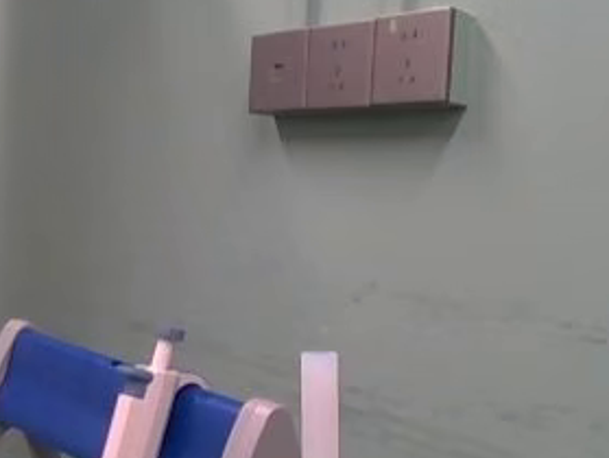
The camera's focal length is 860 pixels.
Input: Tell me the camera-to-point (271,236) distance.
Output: 96.0 centimetres
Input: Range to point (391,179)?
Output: 85.3 centimetres
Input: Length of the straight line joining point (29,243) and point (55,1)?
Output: 36.9 centimetres
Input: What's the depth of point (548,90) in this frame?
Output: 74.6 centimetres
